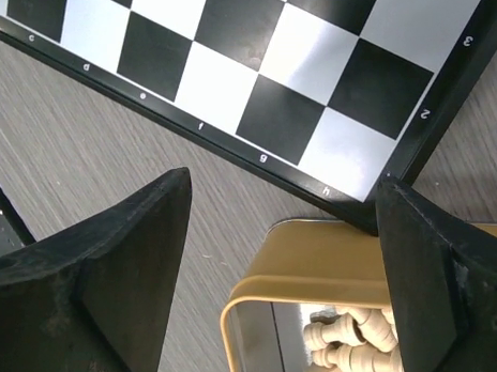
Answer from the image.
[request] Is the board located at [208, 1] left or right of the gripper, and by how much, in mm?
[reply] left 31 mm
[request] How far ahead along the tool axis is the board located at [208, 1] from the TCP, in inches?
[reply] 3.1 in
